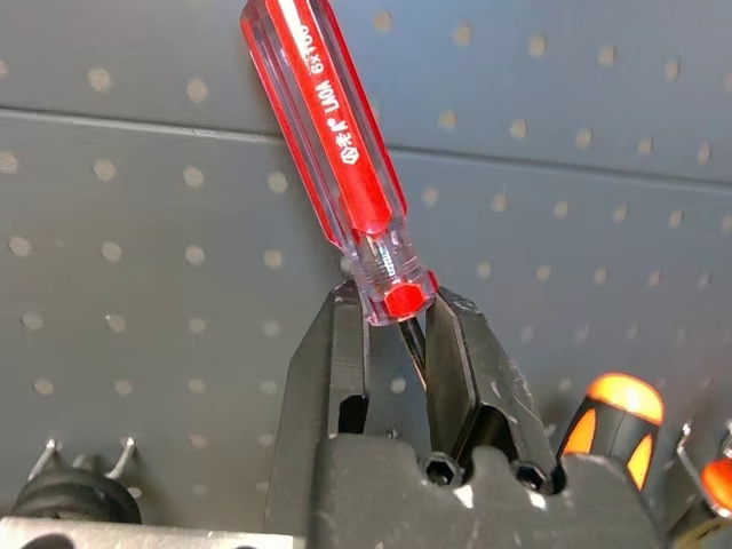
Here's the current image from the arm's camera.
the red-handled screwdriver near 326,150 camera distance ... 4.1in.
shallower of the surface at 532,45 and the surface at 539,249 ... The surface at 532,45.
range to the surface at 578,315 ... 6.9in.
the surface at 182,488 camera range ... 6.9in.
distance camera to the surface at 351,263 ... 4.4in.
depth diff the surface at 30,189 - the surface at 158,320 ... -0.8in.
